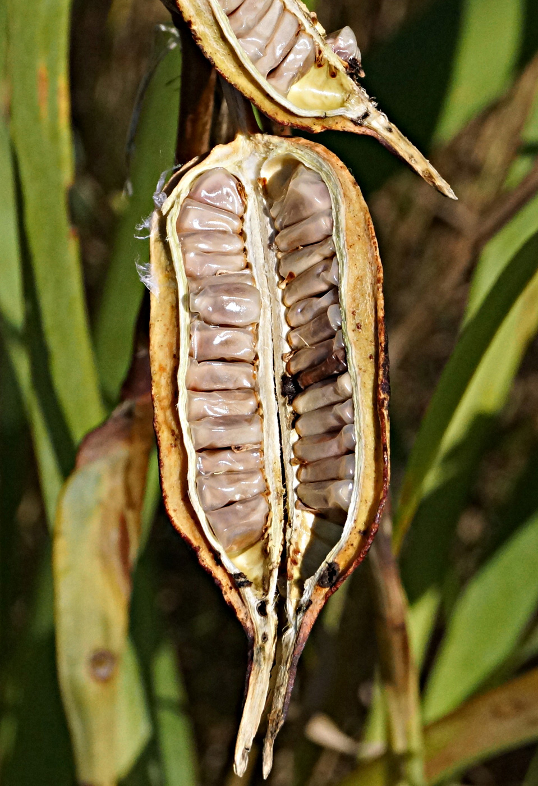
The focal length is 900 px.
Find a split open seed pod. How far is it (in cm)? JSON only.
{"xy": [268, 385], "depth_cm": 9.9}
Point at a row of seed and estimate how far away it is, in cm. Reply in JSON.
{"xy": [223, 362], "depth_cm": 9.5}
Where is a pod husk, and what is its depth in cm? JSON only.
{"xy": [367, 394], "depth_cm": 8.8}
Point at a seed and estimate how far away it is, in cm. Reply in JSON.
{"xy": [226, 432], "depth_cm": 9.3}
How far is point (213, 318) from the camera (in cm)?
9.2
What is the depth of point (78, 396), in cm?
11.0
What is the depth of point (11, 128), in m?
0.107
